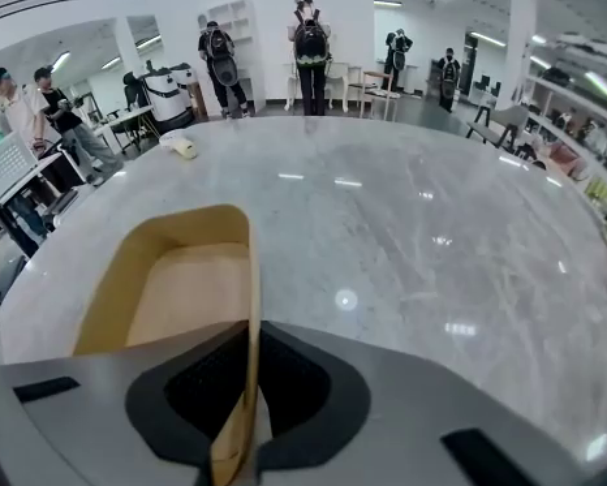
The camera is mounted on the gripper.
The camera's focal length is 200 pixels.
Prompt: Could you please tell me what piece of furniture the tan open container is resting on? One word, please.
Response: Table

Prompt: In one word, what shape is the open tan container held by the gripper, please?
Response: Rectangular

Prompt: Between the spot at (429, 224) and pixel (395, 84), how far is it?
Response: 218.2 inches

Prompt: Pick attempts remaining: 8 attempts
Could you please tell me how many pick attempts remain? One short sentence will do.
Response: There are 8 pick attempts remaining.

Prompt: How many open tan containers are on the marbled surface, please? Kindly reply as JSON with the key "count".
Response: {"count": 1}

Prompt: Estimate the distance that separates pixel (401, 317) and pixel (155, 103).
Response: 144.3 inches

